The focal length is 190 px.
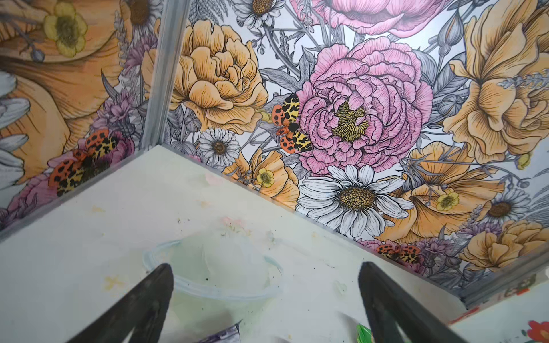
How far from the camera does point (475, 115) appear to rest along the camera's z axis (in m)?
0.469

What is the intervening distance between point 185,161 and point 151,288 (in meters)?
0.523

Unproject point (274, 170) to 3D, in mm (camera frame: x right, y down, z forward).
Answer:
(20, 15, 601)

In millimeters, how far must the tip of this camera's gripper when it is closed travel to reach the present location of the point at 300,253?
438

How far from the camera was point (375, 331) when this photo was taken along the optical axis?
8.5 cm

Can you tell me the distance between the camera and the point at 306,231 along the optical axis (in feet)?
1.866

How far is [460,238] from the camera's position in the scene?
616 millimetres

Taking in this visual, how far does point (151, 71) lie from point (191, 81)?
9.3 cm

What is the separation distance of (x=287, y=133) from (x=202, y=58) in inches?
11.23

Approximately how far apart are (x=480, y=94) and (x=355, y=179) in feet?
1.088

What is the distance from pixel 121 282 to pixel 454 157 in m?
0.777

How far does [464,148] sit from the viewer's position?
0.501 meters

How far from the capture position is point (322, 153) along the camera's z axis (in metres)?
0.557

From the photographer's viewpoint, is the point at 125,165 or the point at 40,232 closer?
the point at 40,232

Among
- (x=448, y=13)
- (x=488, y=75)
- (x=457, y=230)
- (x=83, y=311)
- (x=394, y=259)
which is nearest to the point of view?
(x=83, y=311)

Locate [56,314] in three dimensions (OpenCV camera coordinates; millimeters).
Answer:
(-260, 173, 237)

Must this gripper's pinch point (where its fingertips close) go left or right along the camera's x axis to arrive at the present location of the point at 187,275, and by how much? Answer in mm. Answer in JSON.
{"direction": "left", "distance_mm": 139}

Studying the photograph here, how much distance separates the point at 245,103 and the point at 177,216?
31.6 centimetres

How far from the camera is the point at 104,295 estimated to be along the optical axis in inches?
10.62

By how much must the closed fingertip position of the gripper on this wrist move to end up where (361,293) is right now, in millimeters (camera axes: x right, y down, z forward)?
(49, 11, 6)

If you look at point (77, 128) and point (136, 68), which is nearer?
point (77, 128)

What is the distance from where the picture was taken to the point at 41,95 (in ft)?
0.912

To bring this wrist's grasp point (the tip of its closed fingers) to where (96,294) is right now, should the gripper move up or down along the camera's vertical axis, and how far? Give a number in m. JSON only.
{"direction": "down", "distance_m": 0.117}

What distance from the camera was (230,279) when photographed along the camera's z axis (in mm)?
362

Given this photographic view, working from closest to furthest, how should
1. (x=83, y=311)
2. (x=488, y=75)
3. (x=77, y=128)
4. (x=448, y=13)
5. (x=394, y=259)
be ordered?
(x=83, y=311)
(x=77, y=128)
(x=448, y=13)
(x=488, y=75)
(x=394, y=259)

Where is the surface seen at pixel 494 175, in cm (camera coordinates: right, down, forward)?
(61.3, 2.6, 52.0)

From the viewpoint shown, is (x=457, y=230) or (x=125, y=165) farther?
(x=457, y=230)
